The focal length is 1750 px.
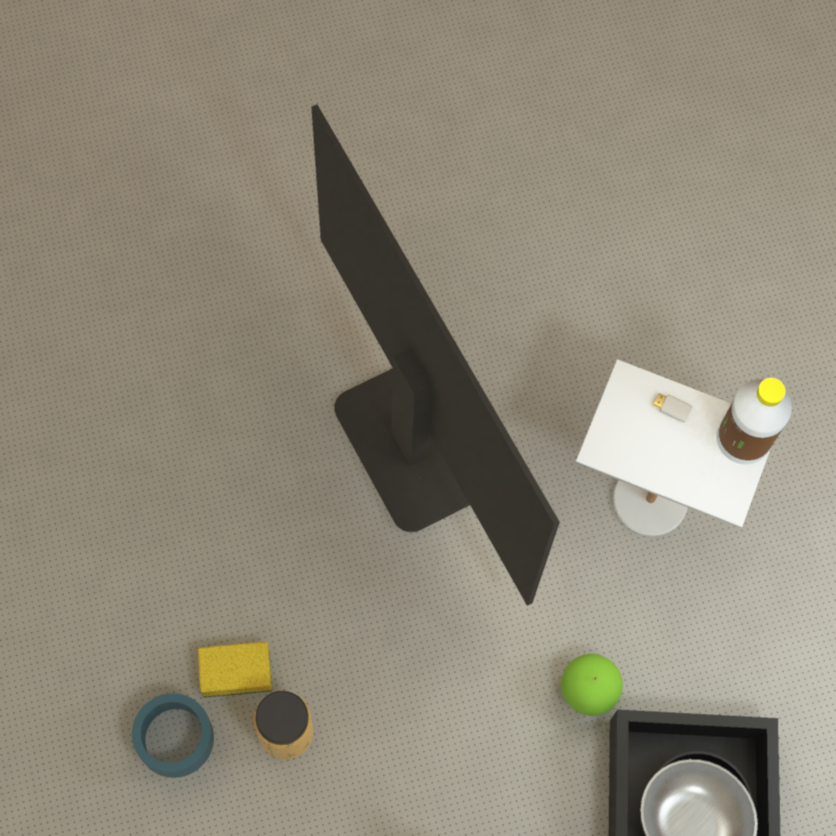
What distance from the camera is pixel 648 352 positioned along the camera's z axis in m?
2.417

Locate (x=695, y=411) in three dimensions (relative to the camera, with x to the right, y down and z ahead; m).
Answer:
(0.338, -0.008, 2.133)

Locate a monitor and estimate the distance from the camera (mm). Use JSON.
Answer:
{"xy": [423, 390], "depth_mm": 2093}

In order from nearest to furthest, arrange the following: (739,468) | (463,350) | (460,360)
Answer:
(460,360), (739,468), (463,350)

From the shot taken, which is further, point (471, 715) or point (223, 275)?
point (223, 275)

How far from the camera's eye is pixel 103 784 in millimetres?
2198

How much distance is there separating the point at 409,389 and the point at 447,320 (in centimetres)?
34.3

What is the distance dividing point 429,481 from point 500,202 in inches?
17.12

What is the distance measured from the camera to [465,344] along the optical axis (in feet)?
7.923

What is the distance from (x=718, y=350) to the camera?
2.420 m

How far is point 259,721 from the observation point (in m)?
2.120

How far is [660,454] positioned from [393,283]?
38.6 cm

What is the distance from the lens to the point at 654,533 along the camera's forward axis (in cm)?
231.9

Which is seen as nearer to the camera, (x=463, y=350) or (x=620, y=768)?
(x=620, y=768)

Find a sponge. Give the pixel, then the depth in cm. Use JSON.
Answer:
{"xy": [234, 669], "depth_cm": 221.4}

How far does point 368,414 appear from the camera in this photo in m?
2.366

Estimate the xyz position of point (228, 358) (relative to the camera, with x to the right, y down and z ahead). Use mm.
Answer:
(-260, -82, 2401)

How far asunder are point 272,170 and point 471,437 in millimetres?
659

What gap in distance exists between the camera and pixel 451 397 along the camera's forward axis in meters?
2.036
